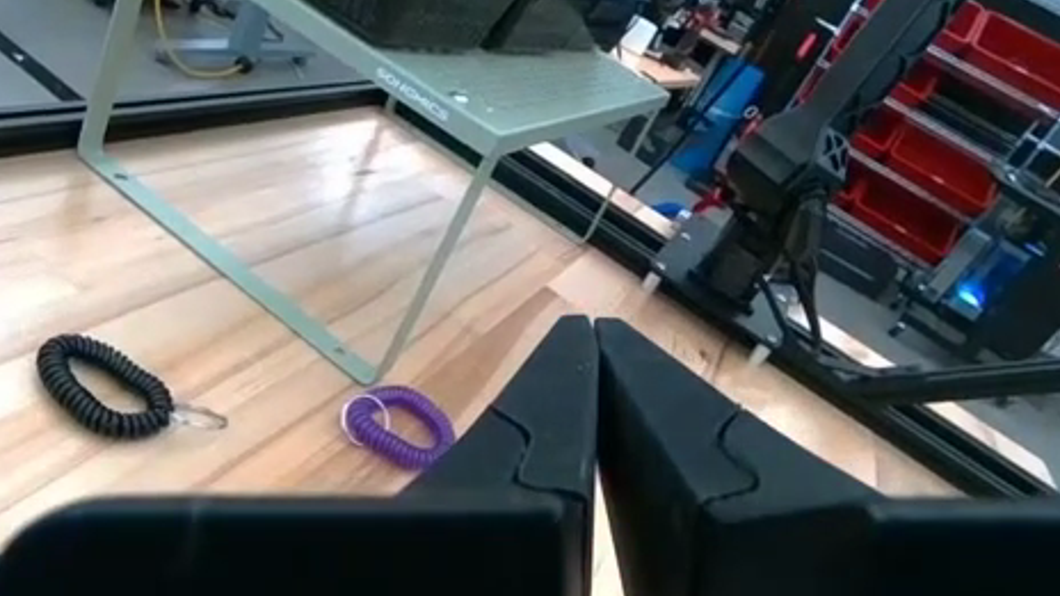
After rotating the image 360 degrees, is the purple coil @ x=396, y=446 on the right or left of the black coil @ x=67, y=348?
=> right
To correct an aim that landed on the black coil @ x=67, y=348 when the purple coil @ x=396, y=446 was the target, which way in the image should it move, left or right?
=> right
